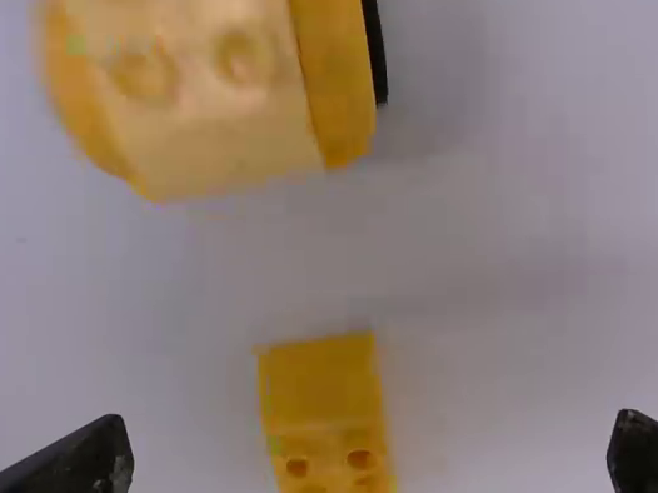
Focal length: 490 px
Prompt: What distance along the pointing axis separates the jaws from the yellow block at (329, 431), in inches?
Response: 0.8 in

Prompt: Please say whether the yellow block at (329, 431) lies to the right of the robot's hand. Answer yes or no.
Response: no

